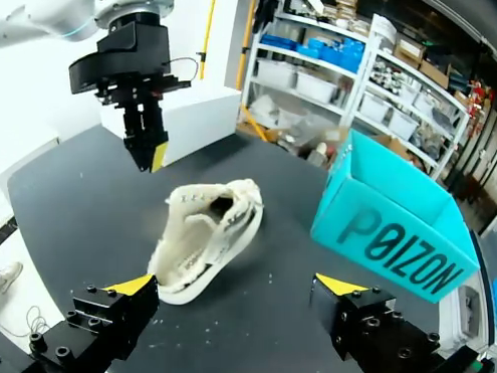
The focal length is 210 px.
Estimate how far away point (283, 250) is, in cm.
36.9
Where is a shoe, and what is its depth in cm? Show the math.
Location: (219, 234)
Endpoints: (167, 201), (228, 262)
Span in the image = √((228 - 167)² + (262 - 201)²) = 86 px
Real span ≈ 12.0 cm
Depth = focal length × real span / span in the image = 210 × 12.0 / 86 = 29.3 cm
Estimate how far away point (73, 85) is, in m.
0.127
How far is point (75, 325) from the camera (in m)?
0.052
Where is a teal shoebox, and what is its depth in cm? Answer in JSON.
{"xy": [387, 216], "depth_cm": 28.6}
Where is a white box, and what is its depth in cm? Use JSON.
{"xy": [373, 107], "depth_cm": 158.6}
